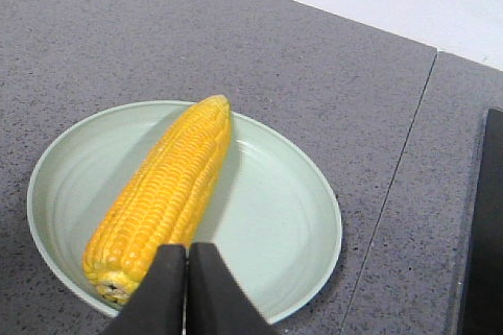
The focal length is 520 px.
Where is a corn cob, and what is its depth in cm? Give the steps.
Pixel: (164, 184)
Opposite edges: (133, 176), (199, 222)
Span in the image = sqrt((199 - 133)^2 + (222 - 176)^2) = 80 px
Physical span ≈ 4.8 cm
Distance = focal length * physical span / span in the image = 520 * 4.8 / 80 = 31.2 cm
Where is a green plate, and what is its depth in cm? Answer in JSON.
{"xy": [283, 210], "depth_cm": 32.7}
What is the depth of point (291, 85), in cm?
45.5
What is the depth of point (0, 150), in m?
0.345
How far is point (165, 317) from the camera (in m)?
0.084
